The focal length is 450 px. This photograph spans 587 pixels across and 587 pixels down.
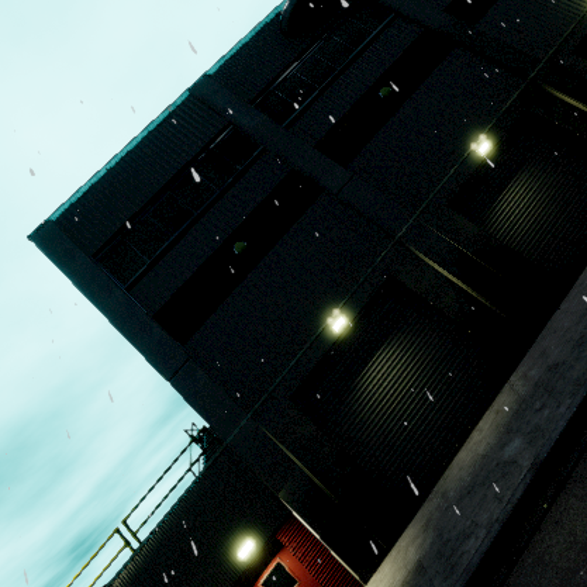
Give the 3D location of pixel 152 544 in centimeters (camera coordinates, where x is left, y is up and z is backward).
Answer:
(382, -664, -1322)

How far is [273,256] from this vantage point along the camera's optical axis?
14918 mm

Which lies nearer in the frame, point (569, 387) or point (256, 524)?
point (569, 387)

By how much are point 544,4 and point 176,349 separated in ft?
61.9

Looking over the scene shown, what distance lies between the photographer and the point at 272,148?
1574 centimetres

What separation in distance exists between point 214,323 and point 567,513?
10.3 m

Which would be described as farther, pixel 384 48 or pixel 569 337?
pixel 384 48

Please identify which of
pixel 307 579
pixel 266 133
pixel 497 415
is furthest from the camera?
pixel 266 133

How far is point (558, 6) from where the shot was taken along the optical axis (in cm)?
1630

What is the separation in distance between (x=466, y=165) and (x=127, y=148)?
1237 cm

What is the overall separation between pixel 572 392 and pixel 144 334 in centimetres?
1147

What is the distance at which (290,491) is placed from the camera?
13.0 m

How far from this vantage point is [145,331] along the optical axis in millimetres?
14508

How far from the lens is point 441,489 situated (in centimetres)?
1191

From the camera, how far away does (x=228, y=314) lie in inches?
574

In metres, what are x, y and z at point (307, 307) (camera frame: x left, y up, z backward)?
(-0.42, -0.36, -14.37)

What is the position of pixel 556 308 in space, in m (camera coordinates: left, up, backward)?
(-7.71, -0.38, -13.40)

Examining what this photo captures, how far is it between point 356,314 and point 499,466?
5.91 meters

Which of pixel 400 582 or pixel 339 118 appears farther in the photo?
pixel 339 118

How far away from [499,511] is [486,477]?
1.62 meters

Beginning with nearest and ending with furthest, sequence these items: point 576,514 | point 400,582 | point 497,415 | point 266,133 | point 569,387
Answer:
point 576,514 < point 569,387 < point 400,582 < point 497,415 < point 266,133

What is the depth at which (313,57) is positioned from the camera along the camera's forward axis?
1701 cm

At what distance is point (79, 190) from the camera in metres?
16.1
